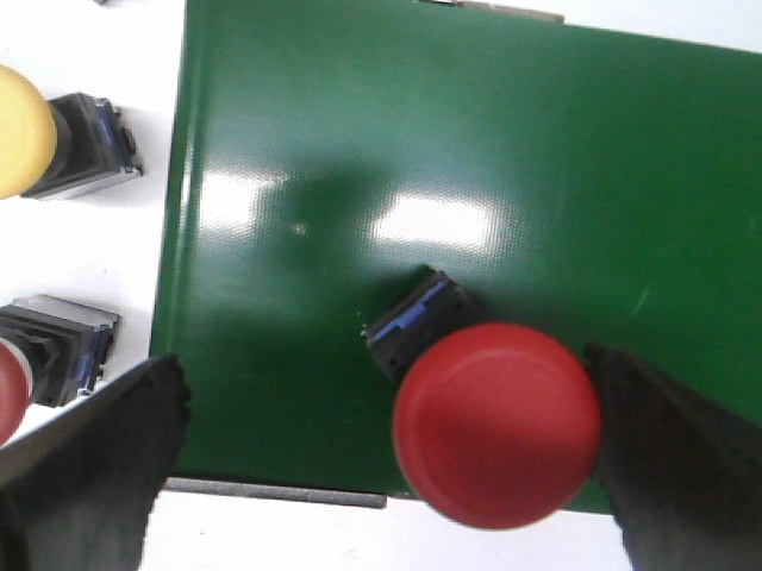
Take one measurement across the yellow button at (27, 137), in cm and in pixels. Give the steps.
True size ≈ 3.0 cm
Edges: (27, 80), (27, 188)
Apparent size = 188 - 80 = 108 px
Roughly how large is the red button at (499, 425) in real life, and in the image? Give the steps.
True size ≈ 3.8 cm
Edges: (393, 425), (599, 425)
Apparent size = 599 - 393 = 206 px
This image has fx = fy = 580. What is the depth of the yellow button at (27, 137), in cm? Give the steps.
Depth = focal length · true size / apparent size = 580 · 3.0 / 108 = 16.1 cm
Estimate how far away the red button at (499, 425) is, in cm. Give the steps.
Depth = focal length · true size / apparent size = 580 · 3.8 / 206 = 10.7 cm
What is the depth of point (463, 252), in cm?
17.9
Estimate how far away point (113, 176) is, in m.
0.216
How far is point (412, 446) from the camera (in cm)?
10.9
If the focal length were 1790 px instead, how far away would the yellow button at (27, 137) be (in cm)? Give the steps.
Depth = focal length · true size / apparent size = 1790 · 3.0 / 108 = 49.7 cm
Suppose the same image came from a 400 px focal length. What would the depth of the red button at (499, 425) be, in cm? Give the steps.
Depth = focal length · true size / apparent size = 400 · 3.8 / 206 = 7.4 cm
